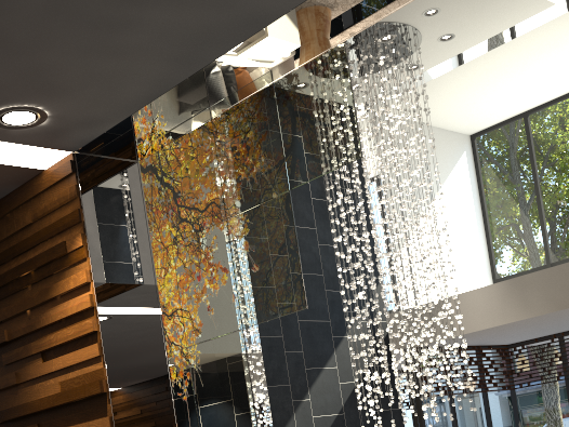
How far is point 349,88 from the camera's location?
4.38 metres

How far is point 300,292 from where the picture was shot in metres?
4.48

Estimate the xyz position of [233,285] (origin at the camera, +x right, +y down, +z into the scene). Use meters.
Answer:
(-0.26, 0.36, 4.81)

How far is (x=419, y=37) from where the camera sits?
11036 millimetres

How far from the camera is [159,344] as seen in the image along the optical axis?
3.68m

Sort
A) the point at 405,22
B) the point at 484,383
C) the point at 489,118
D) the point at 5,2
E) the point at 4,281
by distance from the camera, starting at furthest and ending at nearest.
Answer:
1. the point at 489,118
2. the point at 484,383
3. the point at 405,22
4. the point at 4,281
5. the point at 5,2

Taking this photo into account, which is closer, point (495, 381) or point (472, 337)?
point (472, 337)

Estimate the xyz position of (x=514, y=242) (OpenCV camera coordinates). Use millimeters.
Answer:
(3285, 442, 13827)

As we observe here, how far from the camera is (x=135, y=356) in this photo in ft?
11.8

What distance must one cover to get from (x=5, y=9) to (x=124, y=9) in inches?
12.5

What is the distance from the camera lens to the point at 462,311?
1156 cm

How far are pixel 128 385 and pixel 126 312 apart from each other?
0.94 feet

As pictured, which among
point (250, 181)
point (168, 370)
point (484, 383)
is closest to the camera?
point (168, 370)

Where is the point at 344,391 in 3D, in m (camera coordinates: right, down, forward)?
(0.72, 2.08, 10.98)

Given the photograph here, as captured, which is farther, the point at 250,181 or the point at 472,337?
the point at 472,337

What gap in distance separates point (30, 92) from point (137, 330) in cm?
99

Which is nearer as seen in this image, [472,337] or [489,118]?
[472,337]

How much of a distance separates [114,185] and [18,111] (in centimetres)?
53

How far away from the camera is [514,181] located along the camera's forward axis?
1396cm

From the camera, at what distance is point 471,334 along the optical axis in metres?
11.6

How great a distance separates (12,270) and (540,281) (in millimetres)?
8089

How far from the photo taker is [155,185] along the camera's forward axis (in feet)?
17.4

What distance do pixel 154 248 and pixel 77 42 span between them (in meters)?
2.49
